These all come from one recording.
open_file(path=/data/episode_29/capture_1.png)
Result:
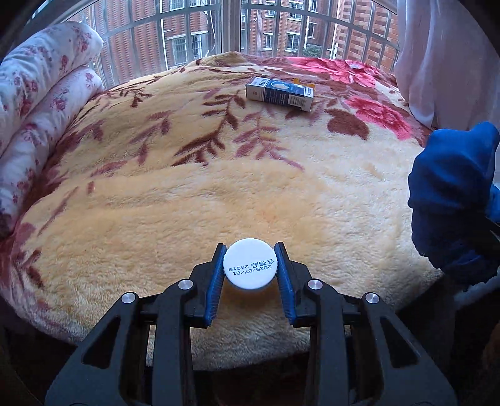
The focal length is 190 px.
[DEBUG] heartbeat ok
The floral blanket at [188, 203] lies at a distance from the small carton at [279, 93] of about 24.4 cm.
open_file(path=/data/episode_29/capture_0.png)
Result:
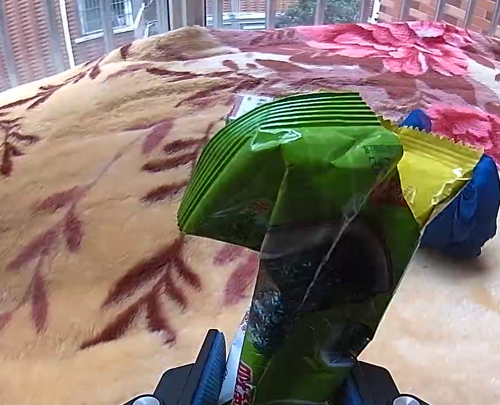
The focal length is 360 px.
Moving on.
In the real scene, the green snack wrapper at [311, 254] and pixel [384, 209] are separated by 1.9 cm, point to point.
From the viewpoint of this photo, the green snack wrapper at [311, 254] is 7.2 cm away.
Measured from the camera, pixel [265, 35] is 57.3 cm away.
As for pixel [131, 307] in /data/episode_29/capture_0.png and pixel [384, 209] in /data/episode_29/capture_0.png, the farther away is pixel [131, 307] in /data/episode_29/capture_0.png.
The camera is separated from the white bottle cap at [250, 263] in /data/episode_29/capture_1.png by 9.9 cm.
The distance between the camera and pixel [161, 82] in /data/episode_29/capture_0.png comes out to 42.8 cm.
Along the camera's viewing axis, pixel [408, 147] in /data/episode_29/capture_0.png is 8.7 cm out.
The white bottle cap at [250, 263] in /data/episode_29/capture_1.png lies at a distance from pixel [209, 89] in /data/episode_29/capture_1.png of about 36.2 cm.
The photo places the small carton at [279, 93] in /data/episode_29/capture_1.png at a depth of 28.3 cm.
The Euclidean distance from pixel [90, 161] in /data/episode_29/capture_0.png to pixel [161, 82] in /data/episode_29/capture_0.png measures 17.2 cm.
